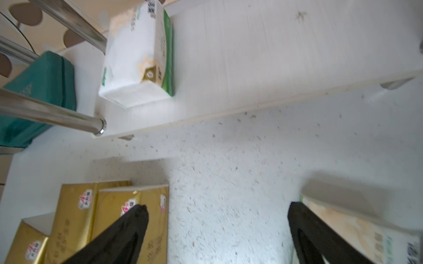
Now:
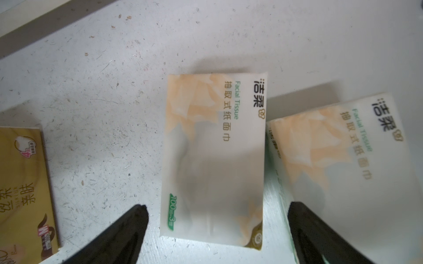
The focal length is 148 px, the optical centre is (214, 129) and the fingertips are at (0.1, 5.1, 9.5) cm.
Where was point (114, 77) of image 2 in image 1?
[234, 161]
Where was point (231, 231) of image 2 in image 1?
out of view
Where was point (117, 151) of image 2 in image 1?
[228, 227]
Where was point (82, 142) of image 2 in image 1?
[198, 208]
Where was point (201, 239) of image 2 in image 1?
out of view
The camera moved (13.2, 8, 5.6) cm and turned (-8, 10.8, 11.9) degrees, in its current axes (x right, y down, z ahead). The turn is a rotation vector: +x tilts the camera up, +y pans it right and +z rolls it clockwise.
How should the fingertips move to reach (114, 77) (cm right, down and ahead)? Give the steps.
Same point in image 1: (234, 161)
Lens distortion: small
With the camera's turn undone = (234, 161) rotated by (8, -10.8, -11.9) degrees = (210, 138)
Shift in x = 210 − 114 = 96 px
Pixels from centre = 210 − 214 = -4 px
Depth = (focal length × move right − pixels from centre × move ahead) / shift = (148 × 13.2 − (-4) × 5.6) / 96 = (1953.6 − (-22.4)) / 96 = 1976 / 96 = 20.6 cm
Right of the camera ≈ -14.0 cm
Down from the camera ≈ -6.7 cm
Offset = (right, down, depth) − fingertips = (-14.0, -6.7, 20.6) − (0.1, 5.1, 9.5) = (-14.1, -11.8, 11.1) cm
Between the fingers? no
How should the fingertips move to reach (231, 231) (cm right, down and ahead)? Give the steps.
Same point in image 1: out of view, so can't triangulate
Depth by eye ≈ 12.3 cm
Right of the camera ≈ 1.5 cm
Down from the camera ≈ 7.9 cm
Offset = (right, down, depth) − fingertips = (1.5, 7.9, 12.3) − (0.1, 5.1, 9.5) = (1.4, 2.8, 2.8) cm
Between the fingers? no
